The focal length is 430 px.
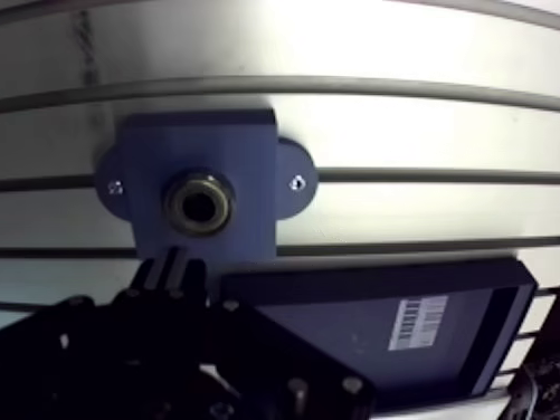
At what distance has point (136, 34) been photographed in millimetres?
186

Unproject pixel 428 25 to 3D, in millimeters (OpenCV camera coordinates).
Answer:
(76, -93, 192)

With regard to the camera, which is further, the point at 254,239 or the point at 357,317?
the point at 357,317

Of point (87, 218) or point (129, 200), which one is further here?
point (87, 218)

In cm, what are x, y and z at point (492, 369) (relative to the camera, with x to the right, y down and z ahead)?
(16.7, 12.2, 28.8)

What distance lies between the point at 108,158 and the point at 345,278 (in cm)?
15.4

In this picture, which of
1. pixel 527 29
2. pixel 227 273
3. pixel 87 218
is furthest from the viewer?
pixel 227 273

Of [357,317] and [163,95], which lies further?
[357,317]

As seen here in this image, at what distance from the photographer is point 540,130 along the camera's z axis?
0.22 m

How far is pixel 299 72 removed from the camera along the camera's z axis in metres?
0.20

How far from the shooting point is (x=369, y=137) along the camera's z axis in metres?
0.22

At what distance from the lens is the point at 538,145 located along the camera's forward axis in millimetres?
228

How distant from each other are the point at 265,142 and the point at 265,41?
50 millimetres

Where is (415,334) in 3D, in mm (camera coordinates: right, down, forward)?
(99, 89, 290)

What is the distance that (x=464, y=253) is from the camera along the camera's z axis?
0.27m

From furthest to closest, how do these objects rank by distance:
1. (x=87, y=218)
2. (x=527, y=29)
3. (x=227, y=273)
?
1. (x=227, y=273)
2. (x=87, y=218)
3. (x=527, y=29)

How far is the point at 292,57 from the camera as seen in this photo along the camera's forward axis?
0.20m

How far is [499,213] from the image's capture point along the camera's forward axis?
25.2 cm

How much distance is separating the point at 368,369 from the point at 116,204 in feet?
0.71

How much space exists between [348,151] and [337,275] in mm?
79

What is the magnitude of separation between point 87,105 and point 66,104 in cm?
1.3

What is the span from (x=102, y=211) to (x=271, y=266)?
0.11 meters

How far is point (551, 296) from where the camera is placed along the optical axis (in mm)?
296
